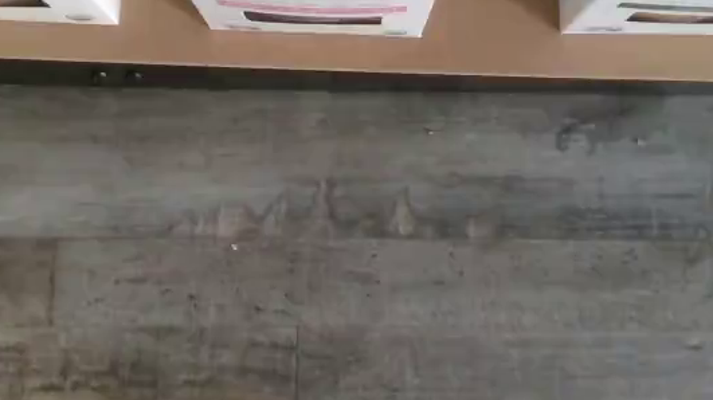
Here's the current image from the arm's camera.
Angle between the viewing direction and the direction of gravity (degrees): 2
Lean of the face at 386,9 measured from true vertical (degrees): 1
